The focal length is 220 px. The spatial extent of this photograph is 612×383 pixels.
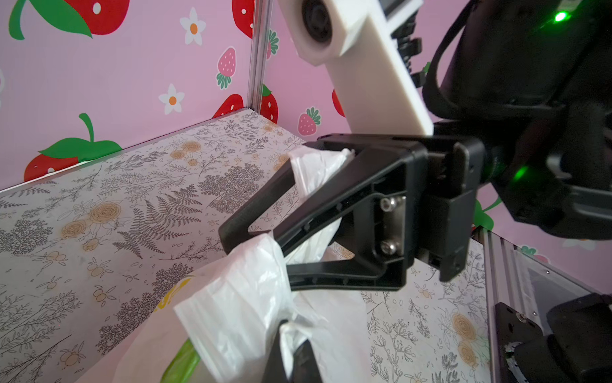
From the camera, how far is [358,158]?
0.347ft

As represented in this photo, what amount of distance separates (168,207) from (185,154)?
147 millimetres

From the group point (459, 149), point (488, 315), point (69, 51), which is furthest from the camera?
point (488, 315)

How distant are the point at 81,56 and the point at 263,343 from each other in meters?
0.506

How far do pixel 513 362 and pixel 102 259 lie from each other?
596 mm

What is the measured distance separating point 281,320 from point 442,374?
1.155 ft

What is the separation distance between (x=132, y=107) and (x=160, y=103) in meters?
0.057

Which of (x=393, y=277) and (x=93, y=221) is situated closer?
(x=393, y=277)

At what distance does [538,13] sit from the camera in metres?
0.119

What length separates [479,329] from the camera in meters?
0.374

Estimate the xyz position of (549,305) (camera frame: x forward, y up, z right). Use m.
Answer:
(0.447, -0.203, 0.464)

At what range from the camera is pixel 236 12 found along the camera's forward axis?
559 mm

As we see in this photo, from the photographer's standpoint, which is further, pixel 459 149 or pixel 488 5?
pixel 488 5

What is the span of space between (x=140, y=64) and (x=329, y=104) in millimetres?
437

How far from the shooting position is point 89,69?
36.0 cm

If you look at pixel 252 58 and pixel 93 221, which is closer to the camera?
pixel 93 221

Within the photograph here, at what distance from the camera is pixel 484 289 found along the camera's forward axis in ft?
1.440

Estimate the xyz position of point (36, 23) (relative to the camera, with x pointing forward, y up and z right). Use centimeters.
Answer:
(29.3, 21.5, -36.9)

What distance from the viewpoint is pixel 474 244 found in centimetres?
52.7

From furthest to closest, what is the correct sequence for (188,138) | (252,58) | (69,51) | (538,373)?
(252,58)
(188,138)
(69,51)
(538,373)

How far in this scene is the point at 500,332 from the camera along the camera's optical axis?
36.9cm

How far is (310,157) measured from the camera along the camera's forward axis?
0.109 meters

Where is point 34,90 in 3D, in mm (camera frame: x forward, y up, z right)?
(315, 142, -405)
